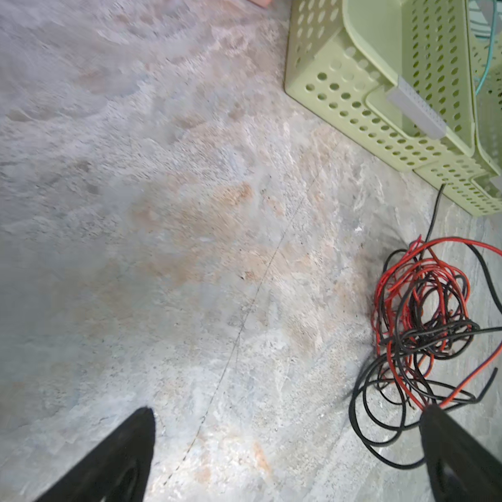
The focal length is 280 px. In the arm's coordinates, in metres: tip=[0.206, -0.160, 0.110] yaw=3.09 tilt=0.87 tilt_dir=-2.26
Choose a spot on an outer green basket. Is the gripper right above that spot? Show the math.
Outer green basket: pixel (357, 42)
Where the gripper would land: (186, 372)
Error right in the image ~ 0.079 m
Error up in the image ~ 0.206 m
Image right, in the arm's axes = (cos(yaw), sin(yaw)) = (cos(3.09), sin(3.09)) = (-0.999, 0.052)
Image up, in the arm's axes = (-sin(yaw), cos(yaw)) = (-0.052, -0.999)
Move = error right * image right + error up * image up = 0.079 * (-0.999, 0.052) + 0.206 * (-0.052, -0.999) = (-0.090, -0.202) m
Target = tip + move = (0.206, -0.160) + (-0.090, -0.202) = (0.116, -0.362) m
Distance to move = sqrt((-0.090)**2 + (-0.202)**2) = 0.221 m
Lined up (within 0.02 m)? 0.221 >= 0.02, so no
